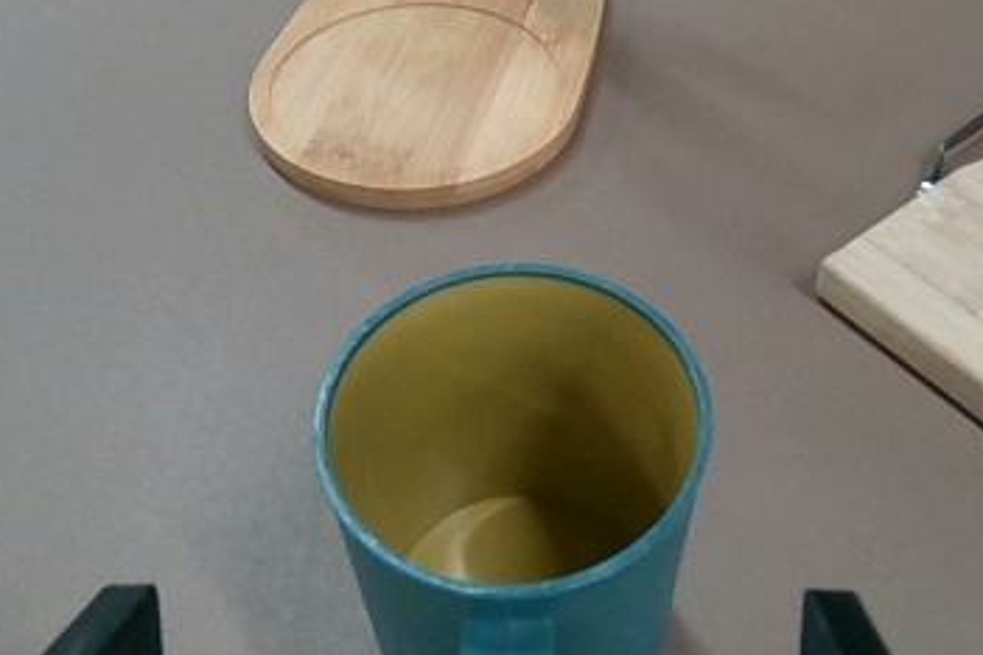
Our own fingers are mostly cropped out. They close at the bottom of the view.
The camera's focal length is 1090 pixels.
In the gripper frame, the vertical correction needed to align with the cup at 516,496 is 26 millimeters down.
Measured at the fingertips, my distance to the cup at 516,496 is 155 millimeters.
